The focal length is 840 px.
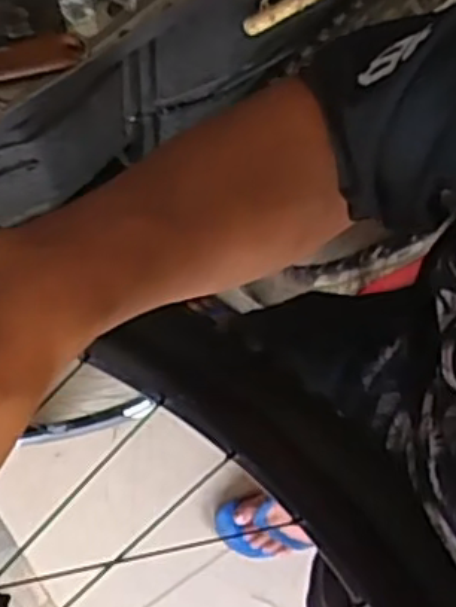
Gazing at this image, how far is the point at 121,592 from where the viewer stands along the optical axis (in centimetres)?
136.7

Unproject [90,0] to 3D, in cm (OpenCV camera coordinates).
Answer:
(-10.5, -23.0, 62.1)

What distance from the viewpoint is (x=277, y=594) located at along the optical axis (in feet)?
4.559

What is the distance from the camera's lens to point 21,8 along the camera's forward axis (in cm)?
61.5

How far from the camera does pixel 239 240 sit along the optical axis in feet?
1.222

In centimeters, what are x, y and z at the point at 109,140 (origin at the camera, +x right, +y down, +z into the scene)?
(-12.3, -16.9, 85.4)

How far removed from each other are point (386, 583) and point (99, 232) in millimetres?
263

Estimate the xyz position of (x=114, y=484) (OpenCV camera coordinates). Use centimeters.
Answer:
(-18.6, 29.2, 135.2)

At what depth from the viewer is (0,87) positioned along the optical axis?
0.612m

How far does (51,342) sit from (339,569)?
254mm

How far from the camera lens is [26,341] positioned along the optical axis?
27.7 cm

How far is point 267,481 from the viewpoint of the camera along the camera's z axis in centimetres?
50.5

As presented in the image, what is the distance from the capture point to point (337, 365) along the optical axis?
2.191 feet

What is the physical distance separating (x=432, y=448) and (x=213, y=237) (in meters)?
0.172

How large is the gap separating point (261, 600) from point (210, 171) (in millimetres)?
1167

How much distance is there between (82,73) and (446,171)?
0.344 metres

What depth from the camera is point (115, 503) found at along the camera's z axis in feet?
4.439
